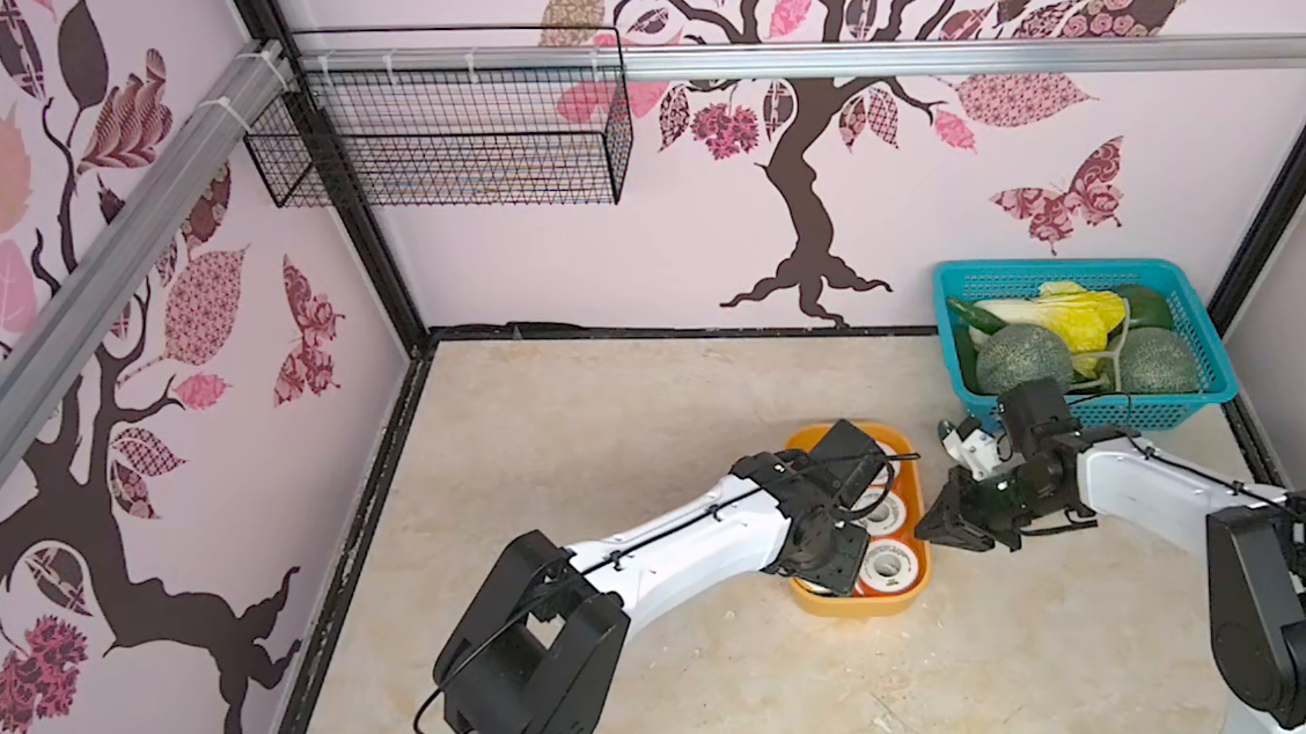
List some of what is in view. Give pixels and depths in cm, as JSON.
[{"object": "teal plastic basket", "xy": [959, 279], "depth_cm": 118.3}]
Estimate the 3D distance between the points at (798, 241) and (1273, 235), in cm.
63.1
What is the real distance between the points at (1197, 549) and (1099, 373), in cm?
54.9
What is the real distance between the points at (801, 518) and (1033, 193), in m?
0.686
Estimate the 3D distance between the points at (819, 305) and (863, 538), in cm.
50.6
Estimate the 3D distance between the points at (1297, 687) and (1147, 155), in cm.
76.2
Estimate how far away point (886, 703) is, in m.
0.891
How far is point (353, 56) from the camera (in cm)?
92.3
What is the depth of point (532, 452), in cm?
110.6
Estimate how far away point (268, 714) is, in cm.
91.9
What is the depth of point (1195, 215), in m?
1.140
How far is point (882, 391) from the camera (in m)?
1.170
